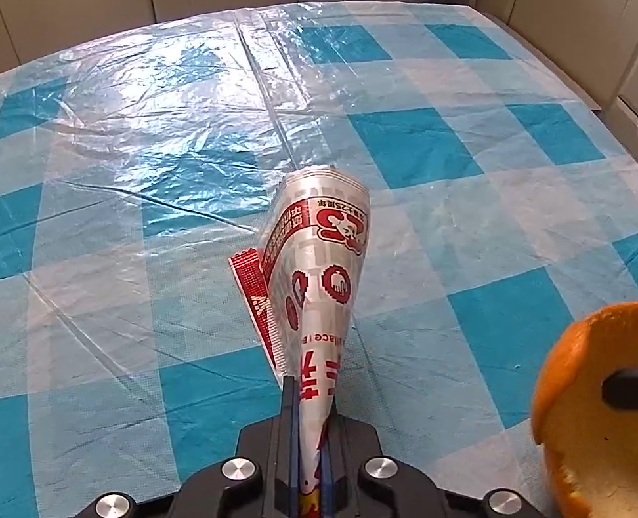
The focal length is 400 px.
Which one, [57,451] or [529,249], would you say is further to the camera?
[529,249]

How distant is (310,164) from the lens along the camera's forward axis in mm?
186

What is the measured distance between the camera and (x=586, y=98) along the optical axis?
0.594 meters

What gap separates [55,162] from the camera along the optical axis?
0.180 m

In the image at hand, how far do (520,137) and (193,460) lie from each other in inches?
9.25

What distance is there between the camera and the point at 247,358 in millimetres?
132

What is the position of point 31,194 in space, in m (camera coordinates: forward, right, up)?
(0.168, -0.146, 0.036)

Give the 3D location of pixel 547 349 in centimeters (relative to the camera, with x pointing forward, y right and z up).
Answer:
(14.1, 9.2, -3.5)

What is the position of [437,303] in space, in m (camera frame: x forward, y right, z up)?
(0.150, 0.045, -0.017)

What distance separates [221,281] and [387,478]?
9.7 cm

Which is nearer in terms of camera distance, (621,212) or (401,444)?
(401,444)

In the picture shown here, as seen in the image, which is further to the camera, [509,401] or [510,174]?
[510,174]

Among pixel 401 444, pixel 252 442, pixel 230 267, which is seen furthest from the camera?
pixel 230 267

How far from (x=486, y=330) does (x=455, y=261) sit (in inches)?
1.26

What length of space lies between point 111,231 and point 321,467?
13.2cm

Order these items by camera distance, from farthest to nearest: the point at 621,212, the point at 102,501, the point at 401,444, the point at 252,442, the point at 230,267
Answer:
the point at 621,212, the point at 230,267, the point at 401,444, the point at 252,442, the point at 102,501

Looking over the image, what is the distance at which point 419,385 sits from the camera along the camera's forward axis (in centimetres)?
13.1

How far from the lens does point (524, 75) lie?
260 millimetres

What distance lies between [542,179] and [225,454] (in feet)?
0.664

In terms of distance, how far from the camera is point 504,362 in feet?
0.452

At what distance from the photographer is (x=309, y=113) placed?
20.7 centimetres

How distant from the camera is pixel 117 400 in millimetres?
119

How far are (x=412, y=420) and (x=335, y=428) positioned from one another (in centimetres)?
4.3
